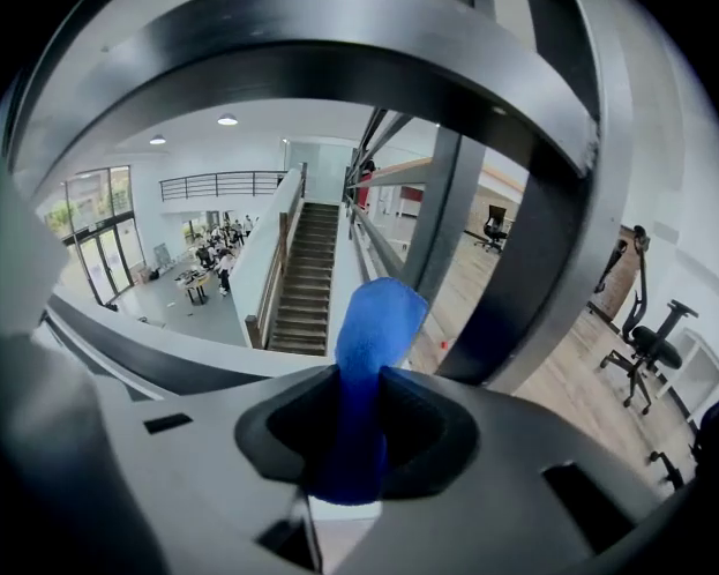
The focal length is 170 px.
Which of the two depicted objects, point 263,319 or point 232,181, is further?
point 232,181

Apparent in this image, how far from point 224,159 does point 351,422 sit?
780.1 centimetres

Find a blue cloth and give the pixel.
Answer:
[374,337]

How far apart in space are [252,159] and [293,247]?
3.803m

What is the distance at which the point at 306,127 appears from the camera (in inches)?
159.65

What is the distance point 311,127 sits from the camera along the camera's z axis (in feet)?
13.370

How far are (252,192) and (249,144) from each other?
1.714m

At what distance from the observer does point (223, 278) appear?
4658 mm

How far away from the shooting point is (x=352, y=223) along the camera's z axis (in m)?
1.502

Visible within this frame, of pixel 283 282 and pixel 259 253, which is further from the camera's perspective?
pixel 283 282

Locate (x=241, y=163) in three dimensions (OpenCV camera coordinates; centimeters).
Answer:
(-410.2, -427.7, 451.6)

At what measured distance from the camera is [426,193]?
214 millimetres

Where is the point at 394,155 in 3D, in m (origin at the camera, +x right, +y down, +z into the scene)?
(1.124, -4.238, 4.688)

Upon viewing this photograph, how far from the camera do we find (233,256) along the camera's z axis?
505.6cm

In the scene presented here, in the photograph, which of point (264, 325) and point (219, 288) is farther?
point (219, 288)

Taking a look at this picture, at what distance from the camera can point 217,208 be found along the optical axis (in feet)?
15.987

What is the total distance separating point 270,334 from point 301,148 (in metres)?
6.964

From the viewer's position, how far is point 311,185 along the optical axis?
6.376 metres
